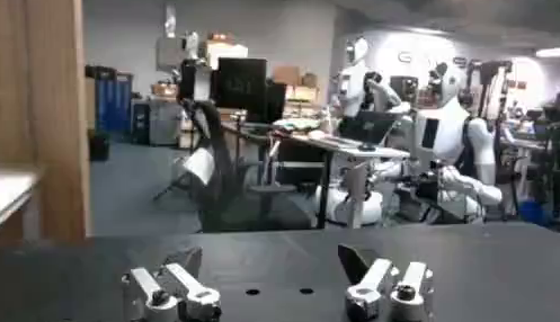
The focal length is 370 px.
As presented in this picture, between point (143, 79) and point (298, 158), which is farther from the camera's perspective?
point (143, 79)

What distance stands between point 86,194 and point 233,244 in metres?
0.60

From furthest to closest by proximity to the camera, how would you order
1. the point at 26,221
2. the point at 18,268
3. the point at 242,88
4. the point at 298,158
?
1. the point at 298,158
2. the point at 242,88
3. the point at 26,221
4. the point at 18,268

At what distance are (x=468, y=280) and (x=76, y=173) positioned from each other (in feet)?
3.13

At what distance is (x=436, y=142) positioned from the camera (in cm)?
216.5

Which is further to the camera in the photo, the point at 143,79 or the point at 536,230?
the point at 143,79

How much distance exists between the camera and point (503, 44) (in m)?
6.02

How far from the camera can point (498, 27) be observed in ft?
19.74

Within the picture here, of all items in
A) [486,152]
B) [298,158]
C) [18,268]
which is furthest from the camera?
[298,158]

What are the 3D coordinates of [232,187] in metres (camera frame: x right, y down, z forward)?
(-0.218, 0.122, 1.689)

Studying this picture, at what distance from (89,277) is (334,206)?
9.058ft

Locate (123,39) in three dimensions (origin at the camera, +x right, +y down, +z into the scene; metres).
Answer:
(-2.743, -2.117, 6.334)

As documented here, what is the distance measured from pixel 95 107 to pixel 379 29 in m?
5.12

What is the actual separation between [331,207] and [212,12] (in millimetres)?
4758

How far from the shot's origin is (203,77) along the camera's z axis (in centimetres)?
318.9

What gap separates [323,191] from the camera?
2.82m

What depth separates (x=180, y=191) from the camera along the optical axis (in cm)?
382.1

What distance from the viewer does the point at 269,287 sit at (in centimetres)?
49.1

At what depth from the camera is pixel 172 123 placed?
6361 mm

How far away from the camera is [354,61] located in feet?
10.63

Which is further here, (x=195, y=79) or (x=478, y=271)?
(x=195, y=79)

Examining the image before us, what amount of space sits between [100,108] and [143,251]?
670.7 centimetres

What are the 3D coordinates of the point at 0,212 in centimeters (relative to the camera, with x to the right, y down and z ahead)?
(-57.6, 10.6, 72.1)
